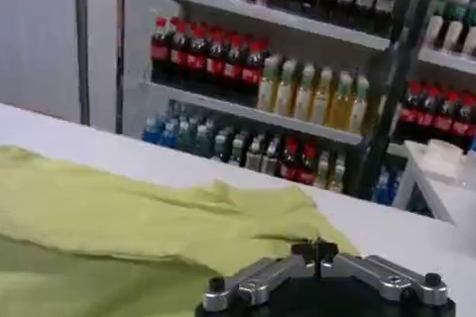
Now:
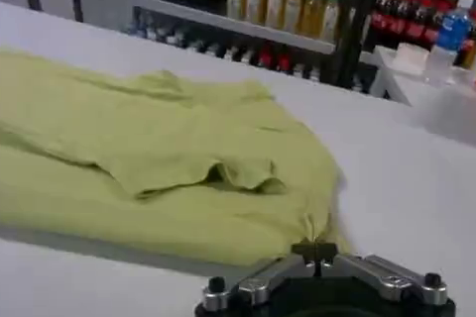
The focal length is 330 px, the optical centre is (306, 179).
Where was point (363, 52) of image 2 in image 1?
[391, 145]
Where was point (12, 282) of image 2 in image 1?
out of view
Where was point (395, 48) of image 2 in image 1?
[425, 143]
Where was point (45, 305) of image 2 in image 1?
out of view
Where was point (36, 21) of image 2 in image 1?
[73, 134]
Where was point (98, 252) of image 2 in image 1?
out of view
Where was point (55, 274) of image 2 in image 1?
out of view
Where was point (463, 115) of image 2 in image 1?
out of view
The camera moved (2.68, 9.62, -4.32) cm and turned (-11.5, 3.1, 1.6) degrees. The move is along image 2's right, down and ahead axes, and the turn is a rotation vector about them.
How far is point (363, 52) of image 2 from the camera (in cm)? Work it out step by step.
Same point in image 1: (391, 145)
Lens distortion: small
With the camera's turn undone = (391, 145) rotated by (11.5, -3.1, -1.6) degrees = (373, 74)
Shift in y = 74 − 52 = 22 px
Pixels from centre = 74 − 179 = -105 px
Depth = (focal length × move down − pixels from centre × move ahead) / shift = (330 × 9.62 − (-105) × (-4.32)) / 22 = (3174.6 − 453.6) / 22 = 2721 / 22 = 123.7 cm
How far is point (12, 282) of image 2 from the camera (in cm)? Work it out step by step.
Same point in image 1: out of view, so can't triangulate
Depth ≈ 19.1 cm
